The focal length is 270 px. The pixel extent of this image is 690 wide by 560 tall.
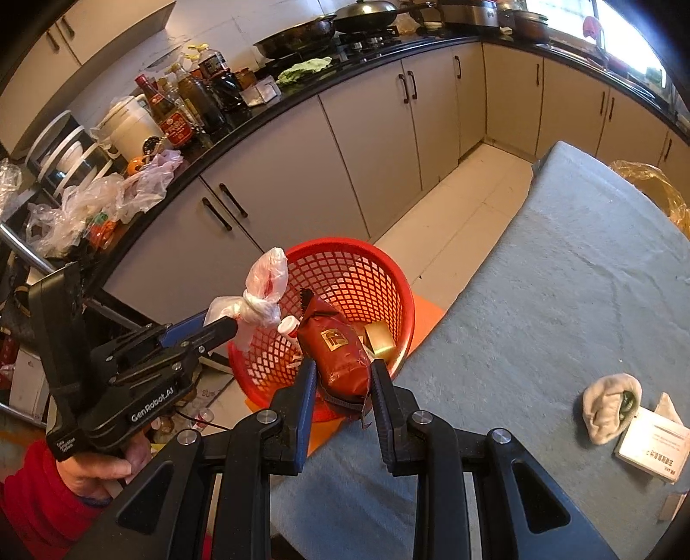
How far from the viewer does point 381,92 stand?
68.9 cm

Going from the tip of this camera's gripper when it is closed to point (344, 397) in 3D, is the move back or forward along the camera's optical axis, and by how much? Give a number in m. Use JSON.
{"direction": "back", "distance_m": 0.023}

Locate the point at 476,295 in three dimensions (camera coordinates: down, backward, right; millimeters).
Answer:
(-1, -228, 130)

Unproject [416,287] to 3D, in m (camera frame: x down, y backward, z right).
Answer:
(-0.040, -1.051, 0.314)

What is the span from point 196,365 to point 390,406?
0.464ft

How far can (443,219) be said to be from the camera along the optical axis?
1166mm

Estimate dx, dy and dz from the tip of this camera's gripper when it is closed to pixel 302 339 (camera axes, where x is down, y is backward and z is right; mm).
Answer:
(-14, -6, -20)

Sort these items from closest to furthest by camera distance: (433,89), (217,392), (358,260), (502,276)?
(502,276) < (358,260) < (433,89) < (217,392)

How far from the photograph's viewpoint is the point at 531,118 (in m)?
0.92

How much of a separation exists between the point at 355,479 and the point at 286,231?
29.68 inches

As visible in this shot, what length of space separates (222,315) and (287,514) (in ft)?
0.63

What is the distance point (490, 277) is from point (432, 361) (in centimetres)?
10.4

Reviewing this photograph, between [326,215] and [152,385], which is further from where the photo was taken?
[326,215]

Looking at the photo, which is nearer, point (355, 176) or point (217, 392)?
point (355, 176)

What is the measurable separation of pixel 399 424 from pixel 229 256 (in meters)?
0.75

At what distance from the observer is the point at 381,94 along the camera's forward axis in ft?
2.28

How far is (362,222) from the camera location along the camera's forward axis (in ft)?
3.46

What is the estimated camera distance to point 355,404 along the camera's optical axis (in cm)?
10.7

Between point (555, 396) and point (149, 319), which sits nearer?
point (555, 396)

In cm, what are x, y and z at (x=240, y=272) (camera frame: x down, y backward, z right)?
(-7.8, -78.5, -30.8)

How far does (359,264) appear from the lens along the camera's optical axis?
315 millimetres

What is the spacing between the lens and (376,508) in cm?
16.5

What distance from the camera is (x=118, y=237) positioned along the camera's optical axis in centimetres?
45.8

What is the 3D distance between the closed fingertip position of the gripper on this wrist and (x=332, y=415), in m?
0.10

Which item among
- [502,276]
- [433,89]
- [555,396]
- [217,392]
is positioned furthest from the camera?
[217,392]

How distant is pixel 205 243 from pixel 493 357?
27.42 inches

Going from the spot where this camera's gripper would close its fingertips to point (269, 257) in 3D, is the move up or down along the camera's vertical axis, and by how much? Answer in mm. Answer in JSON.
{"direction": "up", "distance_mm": 66}
